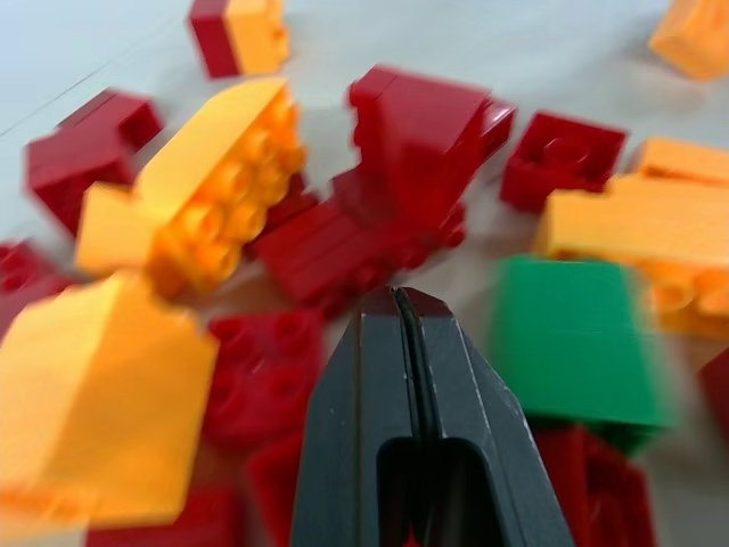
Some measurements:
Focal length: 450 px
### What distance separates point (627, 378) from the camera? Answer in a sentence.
From the viewpoint of this photo, point (627, 378) is 84 millimetres away.

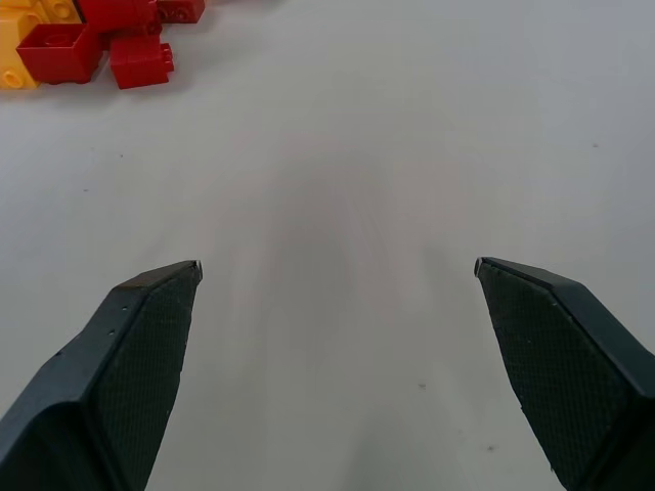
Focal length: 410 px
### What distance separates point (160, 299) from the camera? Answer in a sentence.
From the viewpoint of this photo, point (160, 299) is 78 millimetres away.

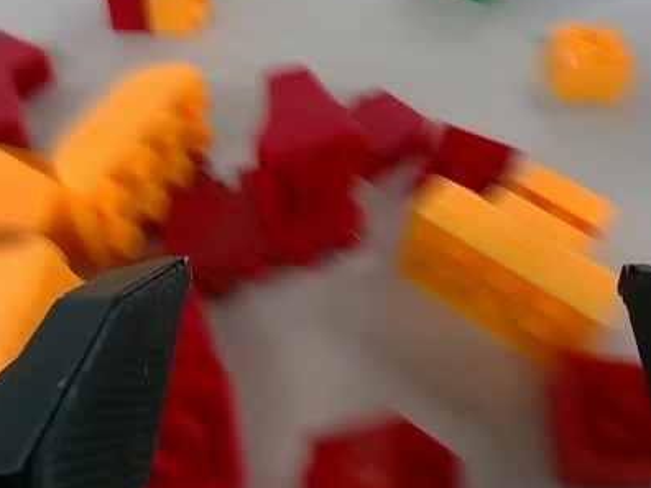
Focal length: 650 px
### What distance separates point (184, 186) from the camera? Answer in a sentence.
From the viewpoint of this photo, point (184, 186) is 207 millimetres away.

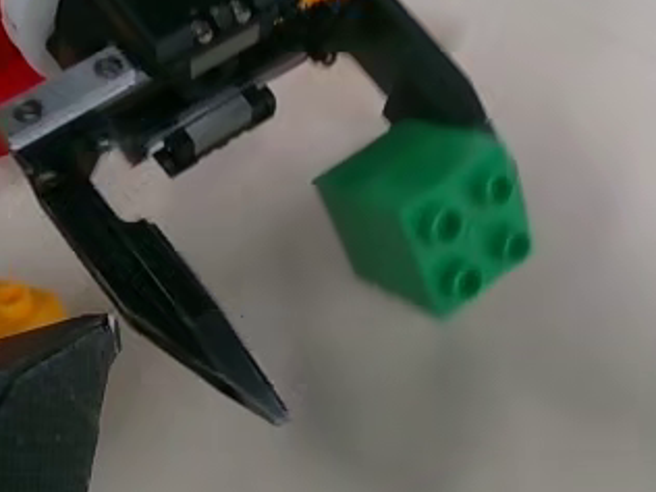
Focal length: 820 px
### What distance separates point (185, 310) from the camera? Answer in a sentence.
From the viewpoint of this photo, point (185, 310) is 174 millimetres away.

